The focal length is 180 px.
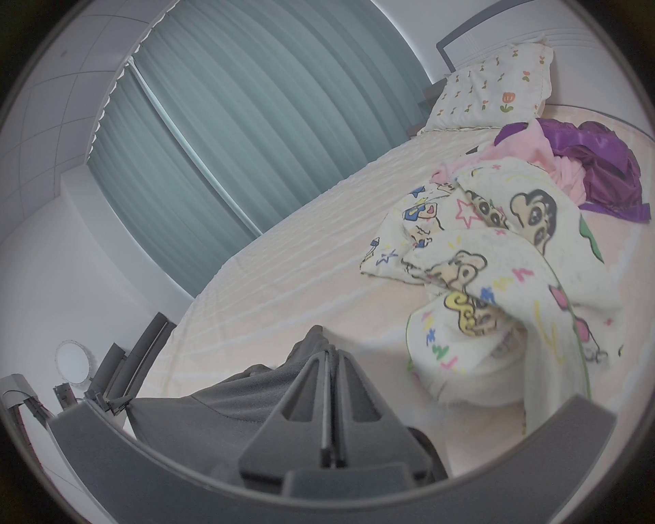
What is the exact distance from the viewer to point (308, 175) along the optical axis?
48.33 inches

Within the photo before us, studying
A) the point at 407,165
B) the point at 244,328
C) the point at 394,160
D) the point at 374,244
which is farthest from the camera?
the point at 394,160

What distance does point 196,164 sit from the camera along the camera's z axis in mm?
1128

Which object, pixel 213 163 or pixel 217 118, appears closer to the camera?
pixel 217 118

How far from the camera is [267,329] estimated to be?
28.4cm

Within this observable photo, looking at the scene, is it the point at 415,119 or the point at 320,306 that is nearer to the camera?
the point at 320,306

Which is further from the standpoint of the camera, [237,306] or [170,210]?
[170,210]

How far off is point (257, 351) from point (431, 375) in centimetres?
25.2

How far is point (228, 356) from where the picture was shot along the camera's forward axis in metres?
0.290

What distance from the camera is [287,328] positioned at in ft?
0.841

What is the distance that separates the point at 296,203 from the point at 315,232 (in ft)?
3.068

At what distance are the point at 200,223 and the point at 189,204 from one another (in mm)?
203

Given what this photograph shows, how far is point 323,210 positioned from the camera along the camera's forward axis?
26.26 inches

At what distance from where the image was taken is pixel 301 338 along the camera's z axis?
22.4 cm

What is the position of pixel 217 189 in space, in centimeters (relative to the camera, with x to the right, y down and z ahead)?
(-91.6, -60.4, 126.6)

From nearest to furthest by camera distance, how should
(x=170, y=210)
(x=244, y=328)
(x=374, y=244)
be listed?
(x=374, y=244) → (x=244, y=328) → (x=170, y=210)

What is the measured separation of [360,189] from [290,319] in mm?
496

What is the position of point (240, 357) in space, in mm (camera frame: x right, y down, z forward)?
(-150, 165, 266)

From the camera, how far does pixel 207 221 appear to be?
1425mm

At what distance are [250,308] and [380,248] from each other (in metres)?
0.324

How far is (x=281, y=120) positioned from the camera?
100.3cm

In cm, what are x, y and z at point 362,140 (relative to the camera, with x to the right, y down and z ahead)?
(24.8, -85.6, 108.1)

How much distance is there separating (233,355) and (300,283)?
0.188 metres
